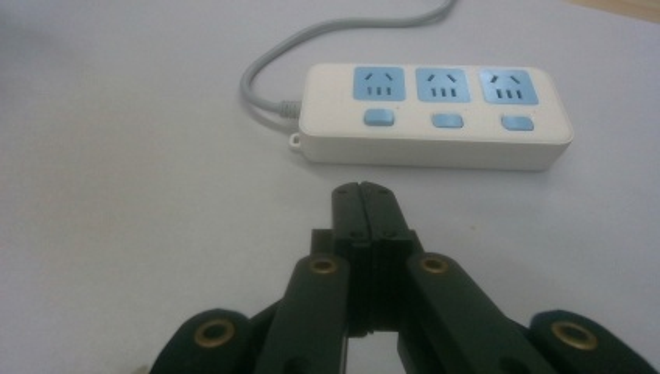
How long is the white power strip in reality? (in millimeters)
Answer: 164mm
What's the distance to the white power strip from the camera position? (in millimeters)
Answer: 209mm
